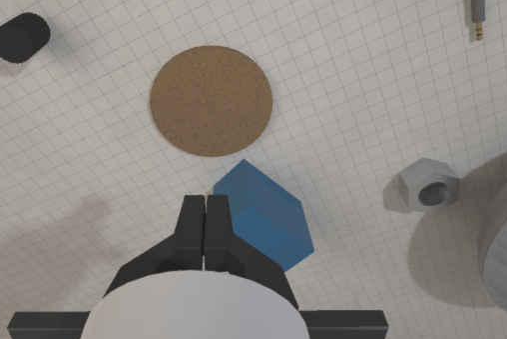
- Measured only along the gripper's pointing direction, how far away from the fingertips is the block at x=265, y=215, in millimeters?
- 80 millimeters from the fingertips.
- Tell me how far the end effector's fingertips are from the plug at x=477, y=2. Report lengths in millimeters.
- Looks like 216 millimeters.
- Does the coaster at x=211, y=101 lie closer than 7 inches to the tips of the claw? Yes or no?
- Yes.
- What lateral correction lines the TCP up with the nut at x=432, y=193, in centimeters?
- For the nut at x=432, y=193: 17.9 centimeters to the right.
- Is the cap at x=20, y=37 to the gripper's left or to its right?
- Confirmed: left.
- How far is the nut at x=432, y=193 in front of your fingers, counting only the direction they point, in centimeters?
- The nut at x=432, y=193: 12.8 centimeters.
